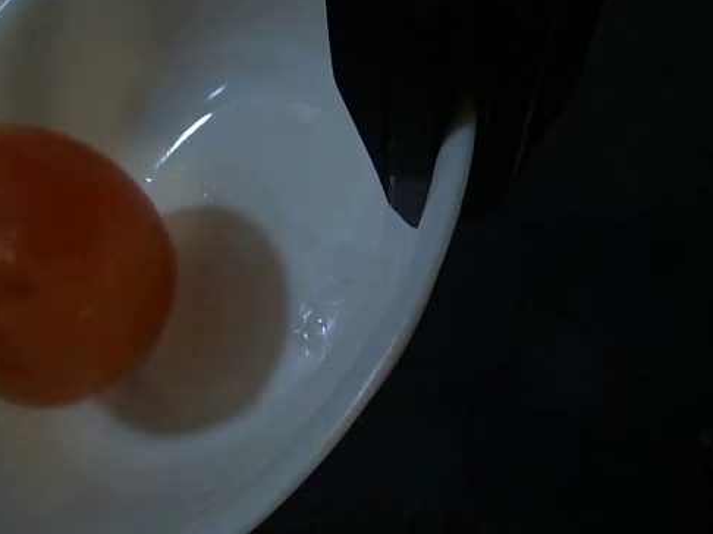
**Which lies at the greater depth: pixel <473, 119> or the orange fruit at <33, 269>?**
orange fruit at <33, 269>

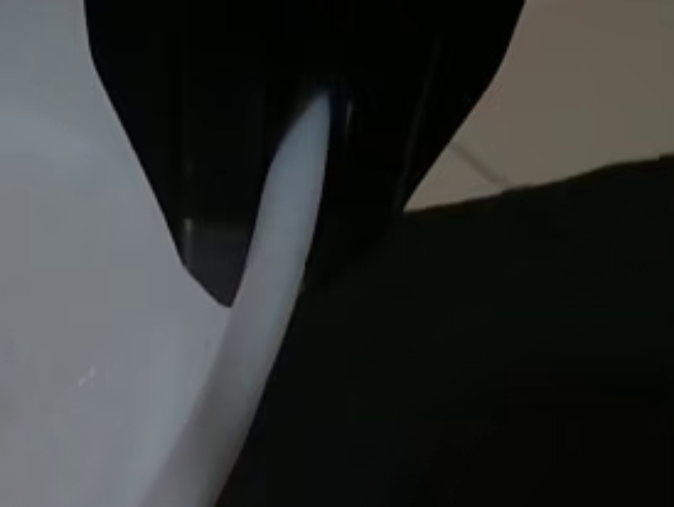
**Which lies at the greater depth: pixel <1, 449> or pixel <163, 72>?**
pixel <1, 449>

